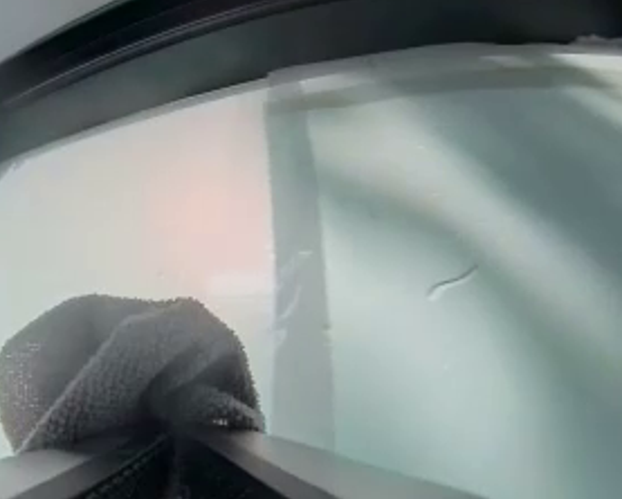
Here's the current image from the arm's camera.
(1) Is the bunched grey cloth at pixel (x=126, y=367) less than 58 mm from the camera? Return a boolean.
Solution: False
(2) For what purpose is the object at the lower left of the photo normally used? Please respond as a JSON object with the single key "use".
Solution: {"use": "wiping and cleaning surfaces"}
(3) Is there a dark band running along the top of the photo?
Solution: Yes, there is.
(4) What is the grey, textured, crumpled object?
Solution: A bunched-up cloth.
